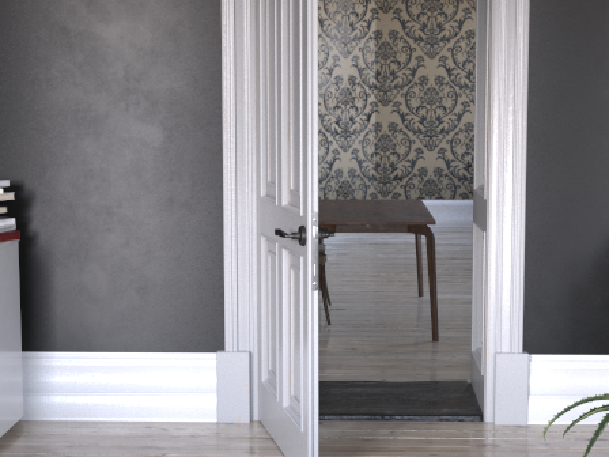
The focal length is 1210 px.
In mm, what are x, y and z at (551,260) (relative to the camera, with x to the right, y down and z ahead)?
(1142, 148, 5570)

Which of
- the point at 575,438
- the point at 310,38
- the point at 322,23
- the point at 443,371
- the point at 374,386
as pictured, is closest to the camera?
the point at 310,38

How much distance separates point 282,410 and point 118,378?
3.16ft

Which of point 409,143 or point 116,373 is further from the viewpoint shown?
point 409,143

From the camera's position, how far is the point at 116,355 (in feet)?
18.7

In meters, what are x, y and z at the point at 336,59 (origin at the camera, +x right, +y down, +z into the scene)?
(0.38, -1.98, 14.17)

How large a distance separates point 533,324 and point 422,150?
907cm

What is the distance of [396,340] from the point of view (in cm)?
761

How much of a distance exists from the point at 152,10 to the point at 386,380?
93.1 inches

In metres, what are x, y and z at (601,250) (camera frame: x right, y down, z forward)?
(1.37, 0.10, 5.56)

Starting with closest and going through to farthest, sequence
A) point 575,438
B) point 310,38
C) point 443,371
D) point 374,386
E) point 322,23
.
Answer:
point 310,38 < point 575,438 < point 374,386 < point 443,371 < point 322,23

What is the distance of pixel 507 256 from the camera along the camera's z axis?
5.57 metres

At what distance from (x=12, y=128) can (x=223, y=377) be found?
1516 millimetres

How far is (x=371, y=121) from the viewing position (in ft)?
47.6

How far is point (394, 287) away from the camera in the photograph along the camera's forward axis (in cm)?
980

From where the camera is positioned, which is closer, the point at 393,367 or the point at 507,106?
the point at 507,106

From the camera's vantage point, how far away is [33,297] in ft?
18.7

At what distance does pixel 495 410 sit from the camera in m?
5.60

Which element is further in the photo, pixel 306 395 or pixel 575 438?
pixel 575 438

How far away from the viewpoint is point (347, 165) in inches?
566

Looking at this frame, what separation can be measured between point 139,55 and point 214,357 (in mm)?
1445

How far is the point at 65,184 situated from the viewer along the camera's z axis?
18.5 ft

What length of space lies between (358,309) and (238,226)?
3295 mm
